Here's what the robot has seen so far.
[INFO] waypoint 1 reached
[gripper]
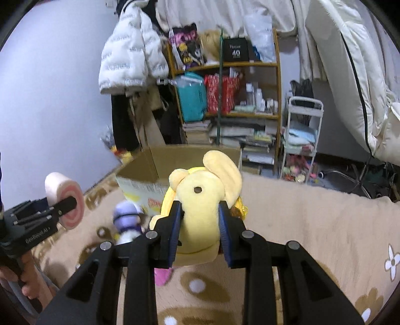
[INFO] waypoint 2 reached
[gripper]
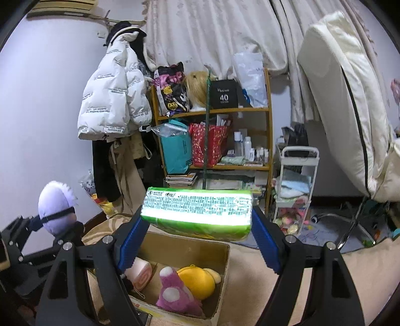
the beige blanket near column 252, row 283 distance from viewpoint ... 24 centimetres
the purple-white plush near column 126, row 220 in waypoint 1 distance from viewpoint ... 28 centimetres
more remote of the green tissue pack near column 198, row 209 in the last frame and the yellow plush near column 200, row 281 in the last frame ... the yellow plush
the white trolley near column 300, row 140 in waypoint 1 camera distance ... 70 centimetres
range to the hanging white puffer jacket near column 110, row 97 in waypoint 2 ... 64 centimetres
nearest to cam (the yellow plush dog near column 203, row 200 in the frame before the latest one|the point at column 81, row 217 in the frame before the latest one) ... the yellow plush dog near column 203, row 200 in the frame before the latest one
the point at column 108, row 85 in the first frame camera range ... 63 centimetres
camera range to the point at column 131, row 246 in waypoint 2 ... 7 centimetres
